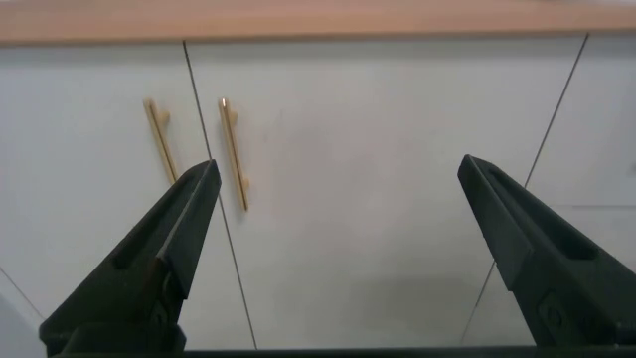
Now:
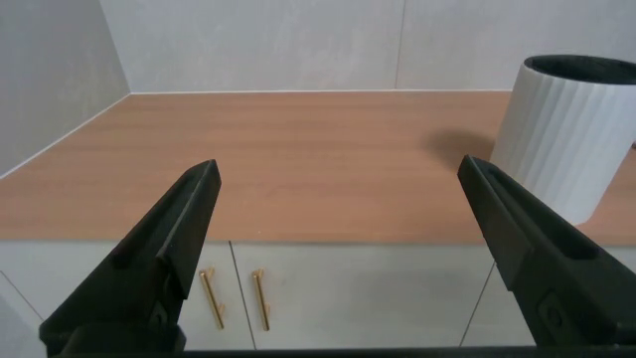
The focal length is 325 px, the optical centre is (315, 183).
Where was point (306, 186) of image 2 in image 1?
out of view
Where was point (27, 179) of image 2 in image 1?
out of view
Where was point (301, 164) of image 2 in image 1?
out of view
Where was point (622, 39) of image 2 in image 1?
out of view
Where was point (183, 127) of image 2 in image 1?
out of view
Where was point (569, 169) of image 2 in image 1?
out of view
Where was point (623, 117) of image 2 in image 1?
out of view
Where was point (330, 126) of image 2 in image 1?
out of view
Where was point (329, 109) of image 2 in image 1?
out of view
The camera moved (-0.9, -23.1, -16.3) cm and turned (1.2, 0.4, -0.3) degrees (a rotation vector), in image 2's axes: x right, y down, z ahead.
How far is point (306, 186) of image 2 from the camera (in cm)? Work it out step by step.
Match in image 1: out of view, so can't triangulate
Depth ≈ 54.3 cm
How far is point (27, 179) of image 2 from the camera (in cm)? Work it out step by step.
Match in image 1: out of view, so can't triangulate
Depth ≈ 57.8 cm
